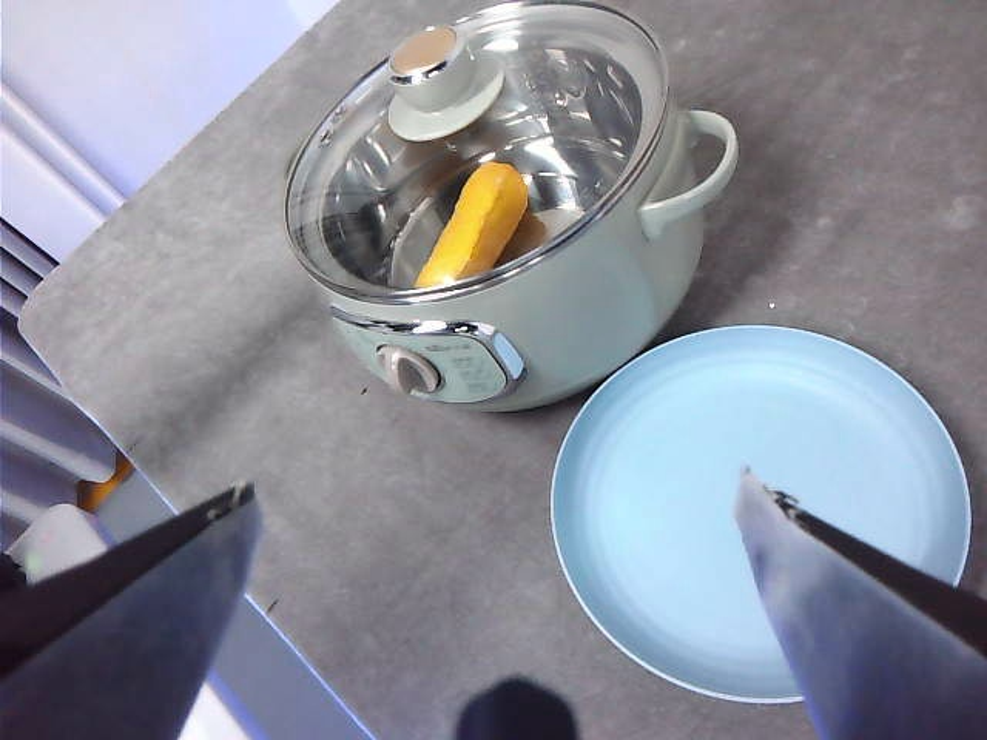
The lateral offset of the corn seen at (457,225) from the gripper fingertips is 1.2 inches to the left.
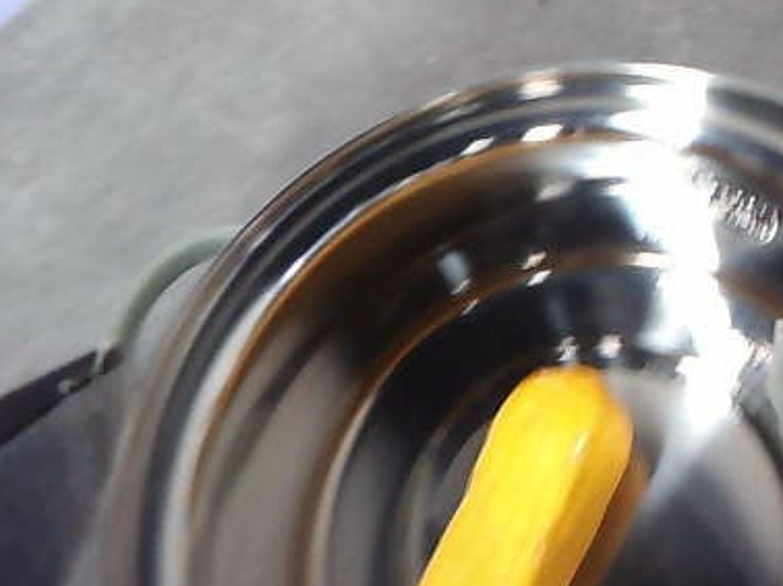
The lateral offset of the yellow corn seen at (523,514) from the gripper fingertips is 0.7 inches to the right.
